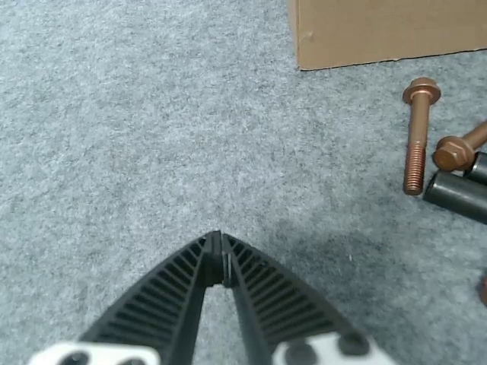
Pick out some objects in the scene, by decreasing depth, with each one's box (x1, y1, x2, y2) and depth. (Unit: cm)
- cardboard box: [288, 0, 487, 70]; 22.2 cm
- brown metal bolt: [403, 78, 441, 195]; 20.9 cm
- brown metal bolt: [433, 121, 487, 171]; 18.3 cm
- black cylinder: [464, 152, 487, 185]; 17.7 cm
- black cylinder: [424, 171, 487, 224]; 17.2 cm

